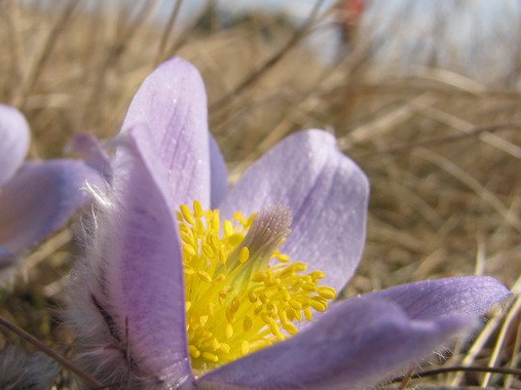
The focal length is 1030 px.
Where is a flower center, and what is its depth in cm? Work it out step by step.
Location: (243, 283)
Endpoints: (234, 213), (249, 353)
Size in pixels = √((249 - 234)² + (353 - 213)²) = 141 px
True size ≈ 1.9 cm
Depth = focal length · true size / size in pixels = 1030 · 1.9 / 141 = 13.9 cm
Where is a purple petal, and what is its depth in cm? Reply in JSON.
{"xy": [336, 354], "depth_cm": 11.3}
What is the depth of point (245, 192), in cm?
16.3
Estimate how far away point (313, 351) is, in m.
0.114
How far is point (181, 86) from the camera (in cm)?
14.4
